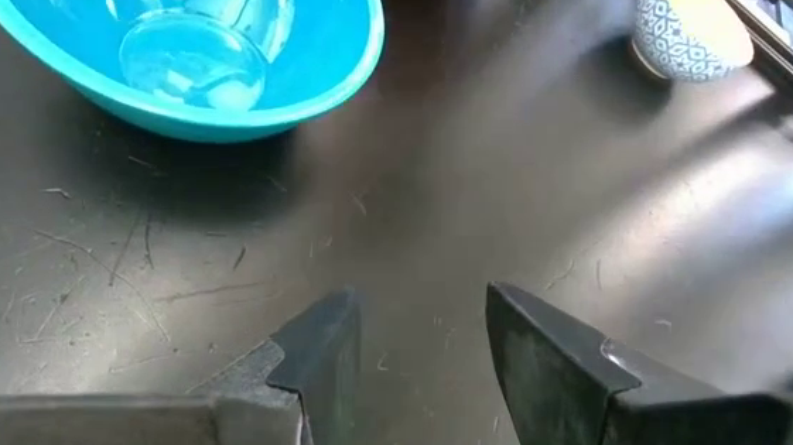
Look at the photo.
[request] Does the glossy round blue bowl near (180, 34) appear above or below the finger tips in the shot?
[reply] Above
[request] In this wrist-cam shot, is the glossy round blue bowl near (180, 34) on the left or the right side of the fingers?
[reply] Left
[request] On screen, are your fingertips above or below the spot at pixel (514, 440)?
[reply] Above
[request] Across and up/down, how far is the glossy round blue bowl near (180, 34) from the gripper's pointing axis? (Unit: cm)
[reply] Left by 11.5 cm; up by 6.7 cm
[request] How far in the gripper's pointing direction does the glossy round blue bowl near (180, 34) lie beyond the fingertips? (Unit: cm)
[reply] 15.8 cm
